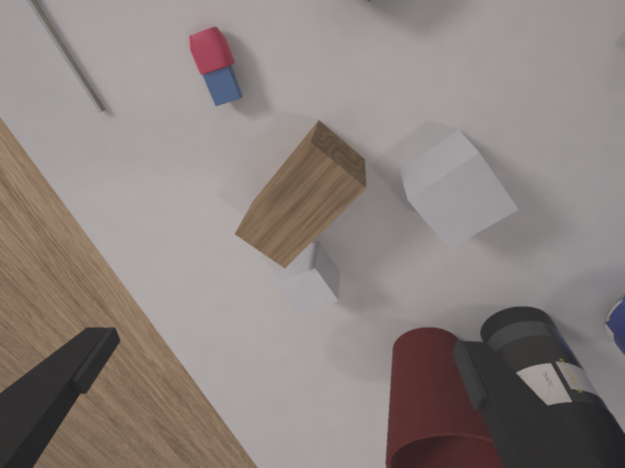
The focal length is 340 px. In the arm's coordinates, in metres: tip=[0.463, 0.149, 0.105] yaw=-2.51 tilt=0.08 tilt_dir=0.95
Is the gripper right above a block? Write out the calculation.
Block: pixel (304, 196)
Spot straight below the gripper: (313, 213)
Gap right in the image ≈ -0.004 m
Gap up in the image ≈ 0.009 m
Image right, in the arm's axes = (cos(yaw), sin(yaw)) = (cos(-2.51), sin(-2.51)) = (-0.807, -0.590)
Image up, in the arm's axes = (-sin(yaw), cos(yaw)) = (0.590, -0.807)
Move = gap right · image right + gap up · image up = -0.004 · (-0.807, -0.590) + 0.009 · (0.590, -0.807) = (0.009, -0.005) m
Target = tip + move = (0.463, 0.149) + (0.009, -0.005) = (0.472, 0.144) m
Length of the move = √(0.009² + (-0.005)²) = 0.010 m
Lined up (within 0.02 m)? 0.010 < 0.02, so yes
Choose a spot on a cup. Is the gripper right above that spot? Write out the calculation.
Cup: pixel (433, 407)
Spot straight below the gripper: (313, 213)
Gap right in the image ≈ 0.081 m
Gap up in the image ≈ -0.113 m
Image right, in the arm's axes = (cos(yaw), sin(yaw)) = (cos(-2.51), sin(-2.51)) = (-0.807, -0.590)
Image up, in the arm's axes = (-sin(yaw), cos(yaw)) = (0.590, -0.807)
Move = gap right · image right + gap up · image up = 0.081 · (-0.807, -0.590) + (-0.113) · (0.590, -0.807) = (-0.132, 0.043) m
Target = tip + move = (0.463, 0.149) + (-0.132, 0.043) = (0.331, 0.192) m
Length of the move = √((-0.132)² + 0.043²) = 0.139 m
Lined up (within 0.02 m)? 0.139 ≥ 0.02, so no
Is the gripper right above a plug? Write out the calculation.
Plug: pixel (215, 64)
Spot straight below the gripper: (313, 213)
Gap right in the image ≈ -0.054 m
Gap up in the image ≈ 0.067 m
Image right, in the arm's axes = (cos(yaw), sin(yaw)) = (cos(-2.51), sin(-2.51)) = (-0.807, -0.590)
Image up, in the arm's axes = (-sin(yaw), cos(yaw)) = (0.590, -0.807)
Move = gap right · image right + gap up · image up = -0.054 · (-0.807, -0.590) + 0.067 · (0.590, -0.807) = (0.083, -0.022) m
Target = tip + move = (0.463, 0.149) + (0.083, -0.022) = (0.546, 0.127) m
Length of the move = √(0.083² + (-0.022)²) = 0.086 m
Lined up (within 0.02 m)? 0.086 ≥ 0.02, so no
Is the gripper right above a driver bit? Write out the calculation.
Driver bit: pixel (66, 54)
Spot straight below the gripper: (313, 213)
Gap right in the image ≈ -0.142 m
Gap up in the image ≈ 0.068 m
Image right, in the arm's axes = (cos(yaw), sin(yaw)) = (cos(-2.51), sin(-2.51)) = (-0.807, -0.590)
Image up, in the arm's axes = (-sin(yaw), cos(yaw)) = (0.590, -0.807)
Move = gap right · image right + gap up · image up = -0.142 · (-0.807, -0.590) + 0.068 · (0.590, -0.807) = (0.155, 0.029) m
Target = tip + move = (0.463, 0.149) + (0.155, 0.029) = (0.618, 0.178) m
Length of the move = √(0.155² + 0.029²) = 0.158 m
Lined up (within 0.02 m)? 0.158 ≥ 0.02, so no
